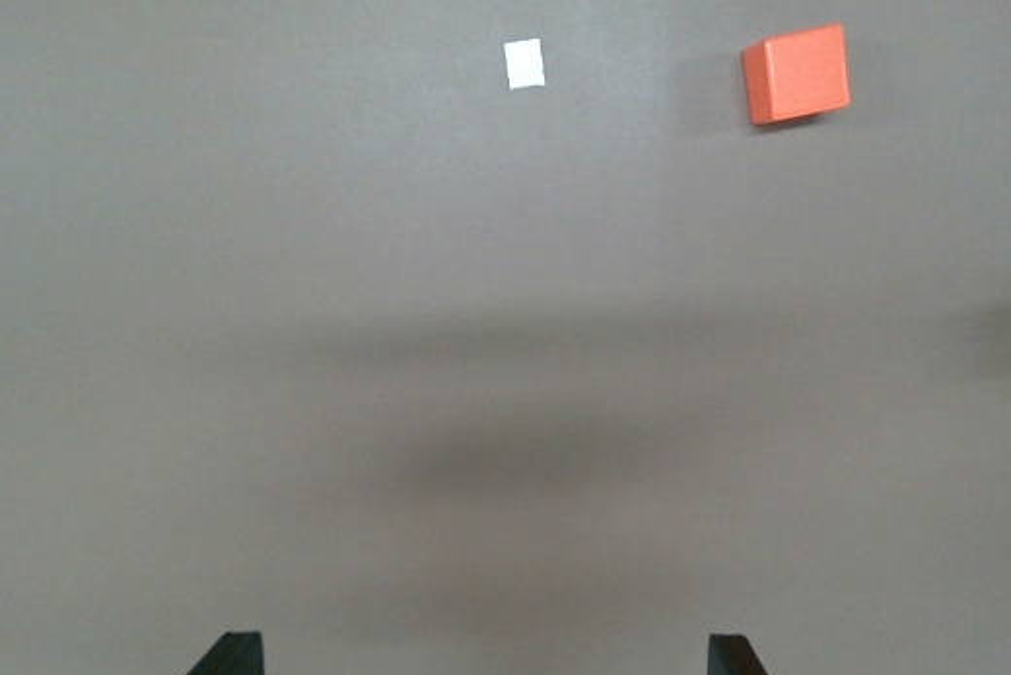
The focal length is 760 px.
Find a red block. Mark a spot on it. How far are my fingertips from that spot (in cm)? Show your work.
Where the fingertips would meet: pixel (487, 651), depth ≈ 16.4 cm
Red block: pixel (794, 71), depth ≈ 46.3 cm
Forward = object depth - fingertip depth = 46.3 - 16.4 = 29.9 cm
Right of the fingertips ≈ 17.1 cm
Down from the fingertips ≈ -24.5 cm
Total distance = √(forward² + right² + down²) = √(29.9² + 17.1² + (-24.5)²) = 42.3 cm
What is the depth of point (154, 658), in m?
0.622
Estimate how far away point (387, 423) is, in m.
0.568
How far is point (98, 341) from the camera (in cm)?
54.9
